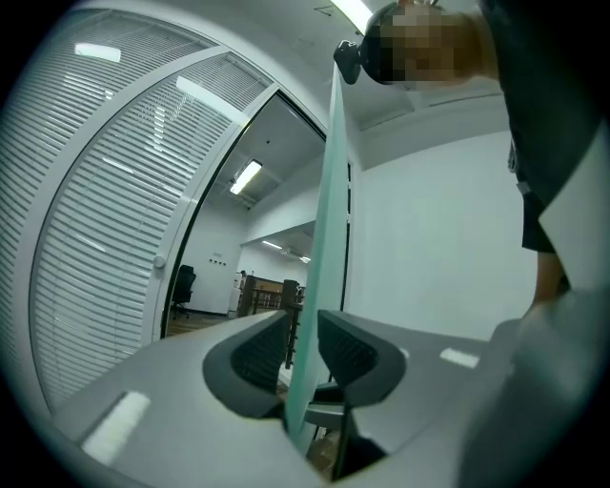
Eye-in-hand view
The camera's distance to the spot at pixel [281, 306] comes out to 1.48 m.
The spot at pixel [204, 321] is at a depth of 2.19 m.
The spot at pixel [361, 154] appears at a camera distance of 1.38 m.
